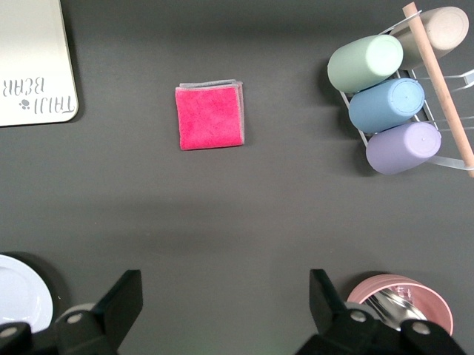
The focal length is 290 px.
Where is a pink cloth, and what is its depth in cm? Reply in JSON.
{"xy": [209, 106], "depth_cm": 52.7}
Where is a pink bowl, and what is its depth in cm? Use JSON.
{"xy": [435, 308], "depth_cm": 52.9}
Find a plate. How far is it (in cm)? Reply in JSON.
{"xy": [25, 296], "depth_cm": 60.9}
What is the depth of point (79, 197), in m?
0.58
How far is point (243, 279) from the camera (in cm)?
61.0
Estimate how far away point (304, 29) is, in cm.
51.5
